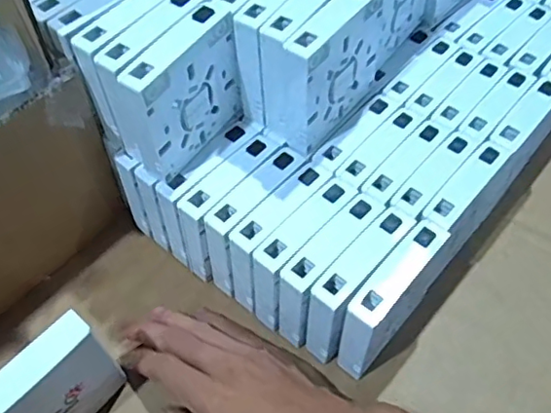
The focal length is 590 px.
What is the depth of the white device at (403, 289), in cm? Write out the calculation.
Endpoints: (444, 229), (338, 364)
Actual size: about 11.6 cm
Size in the image = sqrt((444 - 338)^2 + (364 - 229)^2) = 172 px
Distance = focal length * actual size / size in the image = 590 * 11.6 / 172 = 39.8 cm
